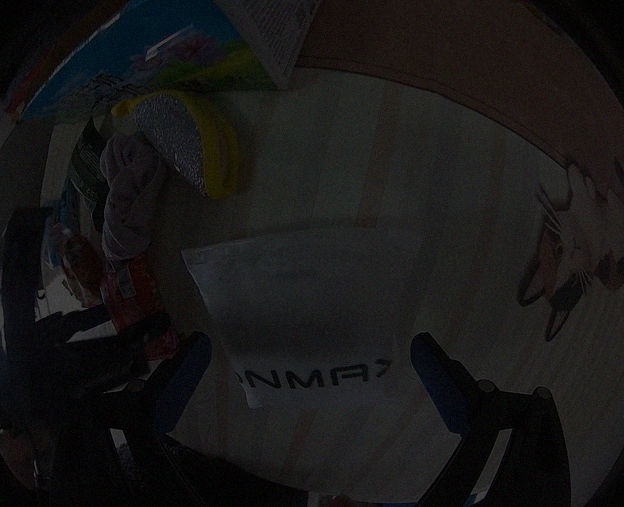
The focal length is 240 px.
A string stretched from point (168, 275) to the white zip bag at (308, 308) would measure 12.7 cm.
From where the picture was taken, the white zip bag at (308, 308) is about 15.1 cm away.
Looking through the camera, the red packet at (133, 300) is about 16.1 cm away.
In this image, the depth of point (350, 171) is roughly 14.3 cm.
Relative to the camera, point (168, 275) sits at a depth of 18.3 cm.
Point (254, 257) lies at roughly 14.8 cm from the camera.
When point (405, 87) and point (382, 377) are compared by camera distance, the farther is point (382, 377).
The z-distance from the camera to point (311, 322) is 15.3 cm.
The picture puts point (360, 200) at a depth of 14.6 cm.
